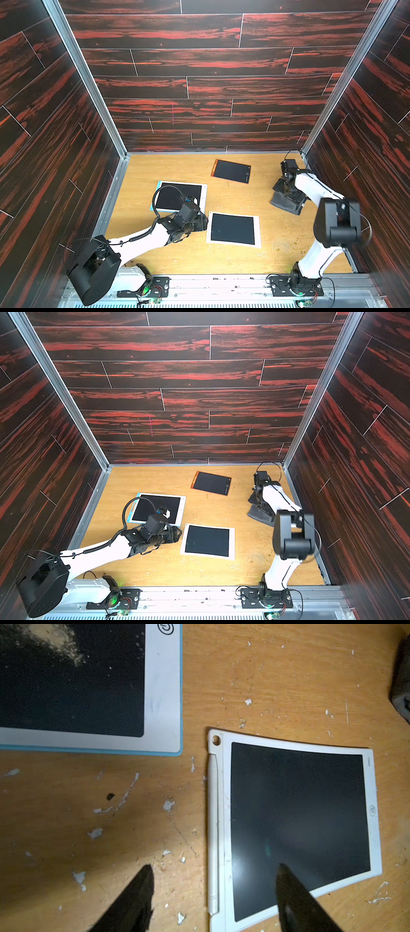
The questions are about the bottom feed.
Prompt: The blue-edged tablet at pixel (44, 683): how far in front of the fingers, along the direction the hand points? (in cm)
Response: 6.8 cm

Prompt: What is the projected distance from the fingertips to the white tablet at pixel (299, 816) along the approach direction? (in cm)
Response: 9.9 cm

Prompt: In the end effector frame, what up/down move lines me up with the blue-edged tablet at pixel (44, 683)? (in cm)
Response: 7.3 cm up

